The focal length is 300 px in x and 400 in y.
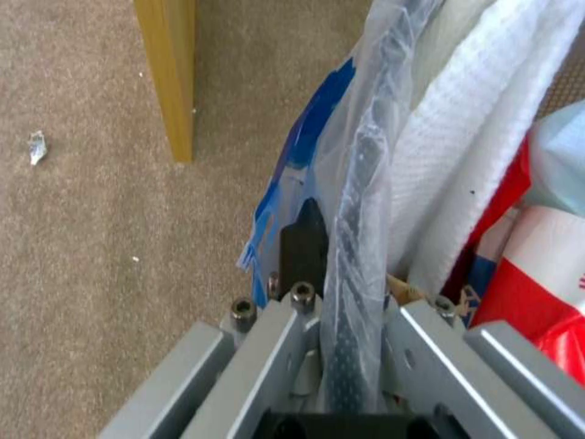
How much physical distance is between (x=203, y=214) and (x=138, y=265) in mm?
92

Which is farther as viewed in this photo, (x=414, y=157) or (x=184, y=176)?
(x=184, y=176)

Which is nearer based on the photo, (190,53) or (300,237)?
(300,237)

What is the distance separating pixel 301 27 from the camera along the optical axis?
527 millimetres

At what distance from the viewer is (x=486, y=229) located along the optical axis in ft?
0.428

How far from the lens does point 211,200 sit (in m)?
0.405

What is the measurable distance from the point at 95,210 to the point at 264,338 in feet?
1.250

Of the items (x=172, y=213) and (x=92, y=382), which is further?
(x=172, y=213)

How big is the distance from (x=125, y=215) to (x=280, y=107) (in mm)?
251

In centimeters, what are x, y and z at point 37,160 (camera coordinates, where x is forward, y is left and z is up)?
(37.7, 32.5, 6.1)

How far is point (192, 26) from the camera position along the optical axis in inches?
17.60

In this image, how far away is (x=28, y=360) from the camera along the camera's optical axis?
1.046 ft

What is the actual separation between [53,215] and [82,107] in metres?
0.123

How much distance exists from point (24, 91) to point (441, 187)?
20.65 inches

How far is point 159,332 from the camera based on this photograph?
0.349m

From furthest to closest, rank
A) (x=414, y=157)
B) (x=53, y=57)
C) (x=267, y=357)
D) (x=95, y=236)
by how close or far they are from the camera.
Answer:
(x=53, y=57), (x=95, y=236), (x=414, y=157), (x=267, y=357)

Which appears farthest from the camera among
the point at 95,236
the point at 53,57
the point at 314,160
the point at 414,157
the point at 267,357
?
the point at 53,57

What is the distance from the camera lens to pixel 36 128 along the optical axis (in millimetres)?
391

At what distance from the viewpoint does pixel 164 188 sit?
1.308 feet

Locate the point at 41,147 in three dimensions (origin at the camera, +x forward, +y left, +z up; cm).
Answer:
(38.2, 32.4, 7.4)

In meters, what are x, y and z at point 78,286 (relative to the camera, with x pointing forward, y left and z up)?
(0.346, 0.250, -0.056)

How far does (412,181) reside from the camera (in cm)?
11.9

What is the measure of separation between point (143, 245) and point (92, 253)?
0.057 metres
